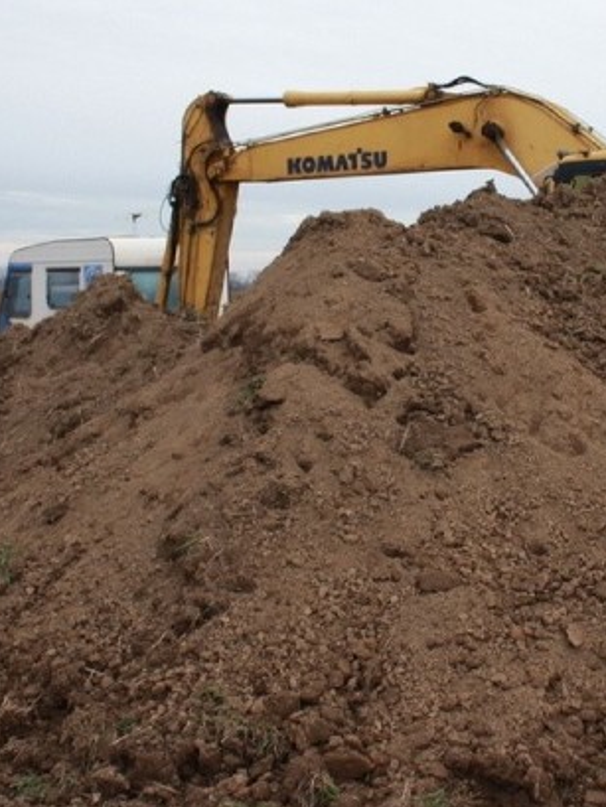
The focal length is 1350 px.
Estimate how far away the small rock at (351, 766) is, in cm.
406.4
